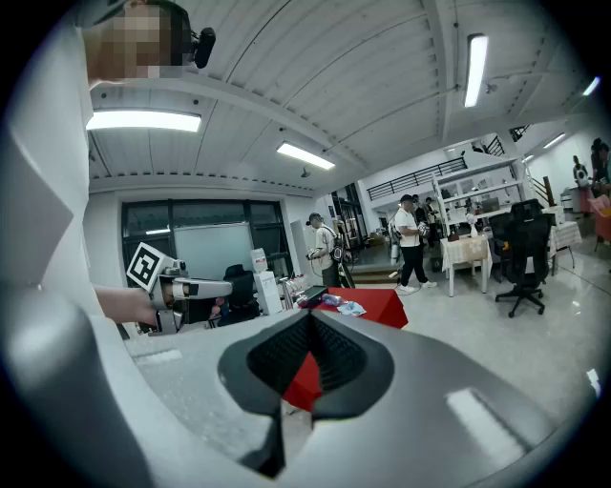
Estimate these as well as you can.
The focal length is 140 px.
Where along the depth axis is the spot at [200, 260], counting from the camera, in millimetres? 2743
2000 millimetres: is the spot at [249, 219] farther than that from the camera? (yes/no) Yes.
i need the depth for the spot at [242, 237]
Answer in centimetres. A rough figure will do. 349
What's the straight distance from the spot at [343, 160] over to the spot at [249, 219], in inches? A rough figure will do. 111
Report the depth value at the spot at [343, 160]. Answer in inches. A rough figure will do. 127
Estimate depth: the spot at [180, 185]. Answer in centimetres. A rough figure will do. 239
